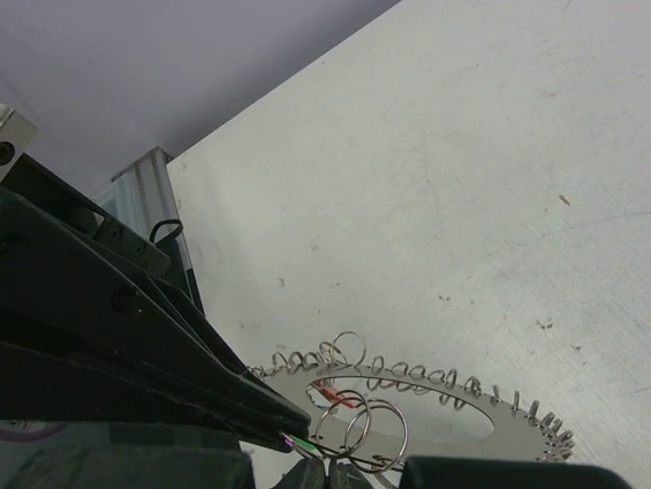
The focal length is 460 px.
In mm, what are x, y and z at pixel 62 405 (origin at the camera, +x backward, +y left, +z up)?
(-110, 65, -40)

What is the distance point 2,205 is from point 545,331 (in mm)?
328

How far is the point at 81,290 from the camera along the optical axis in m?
0.107

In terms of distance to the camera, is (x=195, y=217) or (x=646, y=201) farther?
(x=195, y=217)

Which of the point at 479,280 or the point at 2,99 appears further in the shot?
the point at 2,99

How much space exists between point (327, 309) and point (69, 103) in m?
0.463

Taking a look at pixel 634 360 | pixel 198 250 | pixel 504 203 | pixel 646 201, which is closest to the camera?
pixel 634 360

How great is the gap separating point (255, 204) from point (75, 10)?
312 mm

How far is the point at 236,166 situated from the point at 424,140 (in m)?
0.244

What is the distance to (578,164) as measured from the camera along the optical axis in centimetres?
37.1

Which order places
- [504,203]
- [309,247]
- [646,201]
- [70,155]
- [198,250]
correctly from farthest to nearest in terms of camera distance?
[70,155]
[198,250]
[309,247]
[504,203]
[646,201]

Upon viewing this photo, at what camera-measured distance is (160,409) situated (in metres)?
0.128

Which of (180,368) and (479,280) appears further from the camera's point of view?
(479,280)

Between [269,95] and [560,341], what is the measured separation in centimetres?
48.0

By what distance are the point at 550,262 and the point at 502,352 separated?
79mm

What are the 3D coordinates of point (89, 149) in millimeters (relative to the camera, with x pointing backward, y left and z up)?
(-659, 345, 139)

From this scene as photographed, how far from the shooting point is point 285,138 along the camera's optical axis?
561 millimetres

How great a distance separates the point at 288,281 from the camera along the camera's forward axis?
450 millimetres

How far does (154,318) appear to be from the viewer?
0.121 metres

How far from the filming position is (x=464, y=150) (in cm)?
43.1

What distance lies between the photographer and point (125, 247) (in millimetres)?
156

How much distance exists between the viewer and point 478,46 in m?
0.488

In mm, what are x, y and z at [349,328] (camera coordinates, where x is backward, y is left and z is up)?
(-394, -21, -72)
